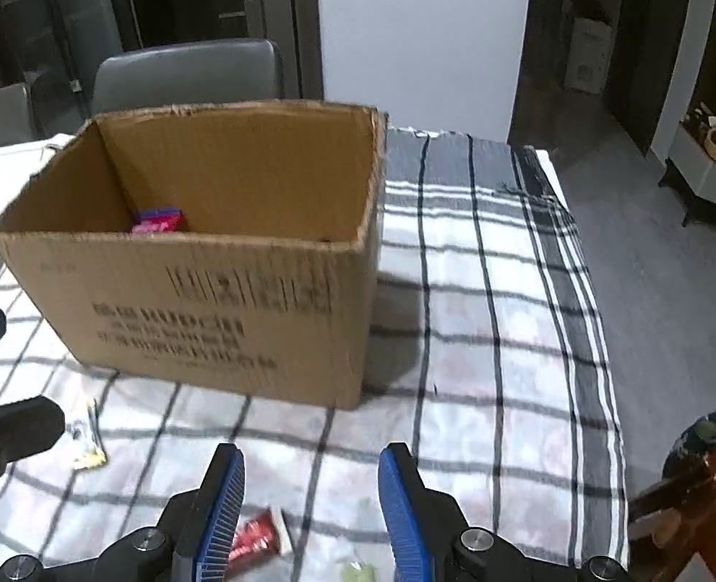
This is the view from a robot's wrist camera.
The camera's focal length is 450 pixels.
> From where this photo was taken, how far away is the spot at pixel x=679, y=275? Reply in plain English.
The spot at pixel x=679, y=275 appears at a camera distance of 150.8 cm.
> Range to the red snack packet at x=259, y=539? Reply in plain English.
The red snack packet at x=259, y=539 has a depth from the camera of 21.9 cm.
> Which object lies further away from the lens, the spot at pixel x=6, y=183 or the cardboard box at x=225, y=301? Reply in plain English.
When the spot at pixel x=6, y=183 and the cardboard box at x=225, y=301 are compared by camera distance, the farther is the spot at pixel x=6, y=183.
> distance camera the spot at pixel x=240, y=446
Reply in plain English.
The spot at pixel x=240, y=446 is at a depth of 27.7 cm.
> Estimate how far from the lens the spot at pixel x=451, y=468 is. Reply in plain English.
The camera sees the spot at pixel x=451, y=468 at a depth of 27.0 cm.
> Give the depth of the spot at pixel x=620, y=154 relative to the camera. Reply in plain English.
Measured from the camera, the spot at pixel x=620, y=154 is 218.8 cm away.
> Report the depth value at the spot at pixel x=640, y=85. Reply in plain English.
Along the camera's viewing axis, the spot at pixel x=640, y=85 is 221.2 cm out.
